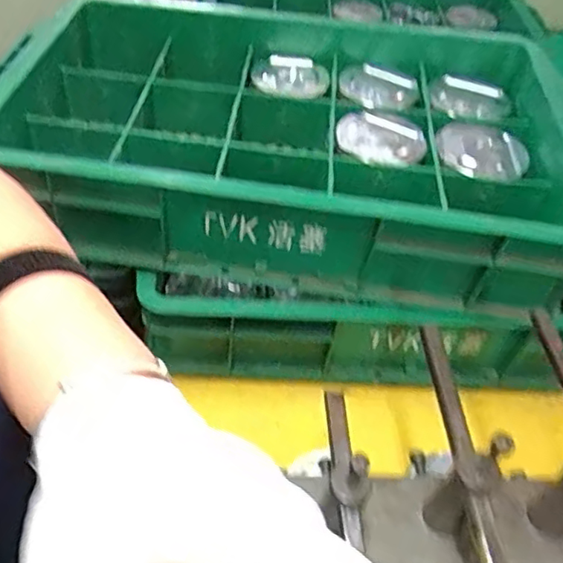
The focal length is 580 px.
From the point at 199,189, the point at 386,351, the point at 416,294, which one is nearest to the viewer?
the point at 199,189

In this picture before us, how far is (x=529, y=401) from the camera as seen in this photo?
57.7 centimetres

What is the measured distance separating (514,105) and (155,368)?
0.523 meters

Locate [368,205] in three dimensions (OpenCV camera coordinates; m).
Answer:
(0.061, -0.054, 0.424)

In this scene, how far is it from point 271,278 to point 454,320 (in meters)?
0.155

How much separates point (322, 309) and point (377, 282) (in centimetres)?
5.0

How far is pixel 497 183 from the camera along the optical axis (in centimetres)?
52.6

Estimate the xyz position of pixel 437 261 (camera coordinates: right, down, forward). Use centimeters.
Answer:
(11.6, -1.5, 45.0)

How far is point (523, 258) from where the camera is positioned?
0.440m

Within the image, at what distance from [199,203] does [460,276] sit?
0.207 meters

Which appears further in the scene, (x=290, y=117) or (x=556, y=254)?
(x=290, y=117)

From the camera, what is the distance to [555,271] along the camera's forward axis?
1.469ft

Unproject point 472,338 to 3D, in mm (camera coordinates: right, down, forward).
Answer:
(167, 50, 535)

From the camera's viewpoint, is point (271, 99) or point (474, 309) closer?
point (474, 309)

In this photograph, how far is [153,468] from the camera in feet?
0.642

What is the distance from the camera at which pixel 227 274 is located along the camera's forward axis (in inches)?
19.26

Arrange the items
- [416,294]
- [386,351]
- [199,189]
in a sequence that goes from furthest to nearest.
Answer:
[386,351] → [416,294] → [199,189]

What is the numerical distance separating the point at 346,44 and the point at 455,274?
0.321 metres

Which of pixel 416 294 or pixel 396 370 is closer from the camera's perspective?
pixel 416 294

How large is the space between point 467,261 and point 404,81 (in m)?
0.278

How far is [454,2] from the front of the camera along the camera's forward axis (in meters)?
1.056

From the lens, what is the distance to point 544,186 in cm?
52.1

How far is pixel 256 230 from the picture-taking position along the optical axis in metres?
0.454
